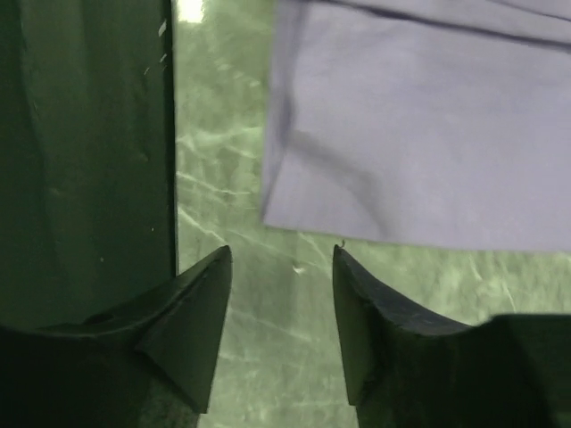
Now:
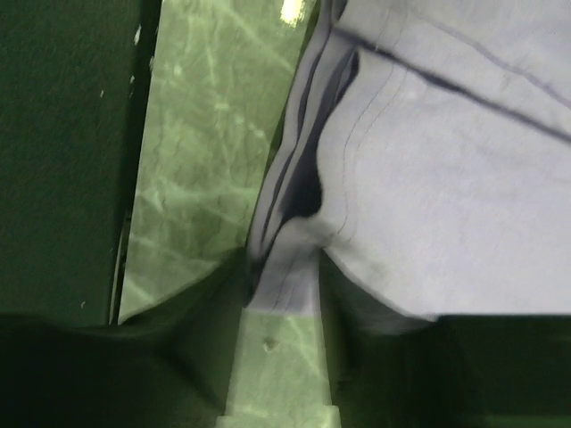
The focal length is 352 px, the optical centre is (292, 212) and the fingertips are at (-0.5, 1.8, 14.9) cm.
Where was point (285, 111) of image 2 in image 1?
[270, 61]
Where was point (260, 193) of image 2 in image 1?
[264, 127]
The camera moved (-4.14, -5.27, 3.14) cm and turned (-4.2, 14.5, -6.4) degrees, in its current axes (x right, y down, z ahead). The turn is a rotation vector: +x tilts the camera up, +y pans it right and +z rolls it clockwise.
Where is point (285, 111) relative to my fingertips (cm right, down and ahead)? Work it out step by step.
Match in image 1: (270, 61)
Lens distortion: small
With the camera's turn undone = (270, 61) rotated by (4.2, -14.5, 6.4) degrees = (195, 15)
Disparity in y = 15 - 111 = -96 px
Pixels from centre = 15 - 212 = -197 px
Depth = (focal length * move down - pixels from centre * move ahead) / disparity = (352 * (-5.27) - (-197) * 3.14) / (-96) = (-1855.04 - (-618.58)) / (-96) = -1236.46 / (-96) = 12.9 cm
Right of the camera = (x - centre x) * depth / focal length = (285 - 292) * 12.9 / 352 = -0.3 cm
Down from the camera = (y - centre y) * depth / focal length = (111 - 212) * 12.9 / 352 = -3.7 cm
Offset = (right, down, depth) - fingertips = (-0.3, -3.7, 12.9) - (-0.5, 1.8, 14.9) = (0.2, -5.5, -2.0) cm
Between the fingers? no
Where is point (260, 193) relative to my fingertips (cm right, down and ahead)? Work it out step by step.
Match in image 1: (264, 127)
Lens distortion: small
With the camera's turn undone = (264, 127) rotated by (4.2, -14.5, 6.4) degrees = (181, 86)
Disparity in y = 86 - 193 = -107 px
Pixels from centre = 86 - 212 = -126 px
Depth = (focal length * move down - pixels from centre * move ahead) / disparity = (352 * (-5.27) - (-126) * 3.14) / (-107) = (-1855.04 - (-395.64)) / (-107) = -1459.4 / (-107) = 13.6 cm
Right of the camera = (x - centre x) * depth / focal length = (260 - 292) * 13.6 / 352 = -1.2 cm
Down from the camera = (y - centre y) * depth / focal length = (193 - 212) * 13.6 / 352 = -0.7 cm
Offset = (right, down, depth) - fingertips = (-1.2, -0.7, 13.6) - (-0.5, 1.8, 14.9) = (-0.7, -2.5, -1.3) cm
Between the fingers? no
